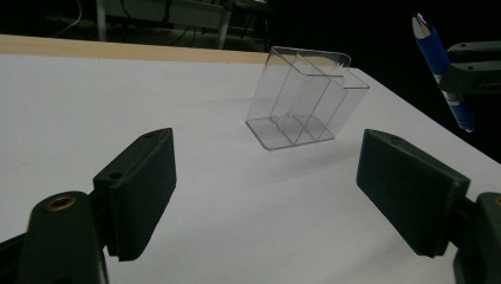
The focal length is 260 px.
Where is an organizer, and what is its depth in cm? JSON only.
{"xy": [298, 97], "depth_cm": 26.0}
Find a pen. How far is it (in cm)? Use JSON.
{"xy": [440, 65], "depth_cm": 18.2}
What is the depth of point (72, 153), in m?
0.223
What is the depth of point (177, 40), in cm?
197.0
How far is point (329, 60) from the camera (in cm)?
33.5
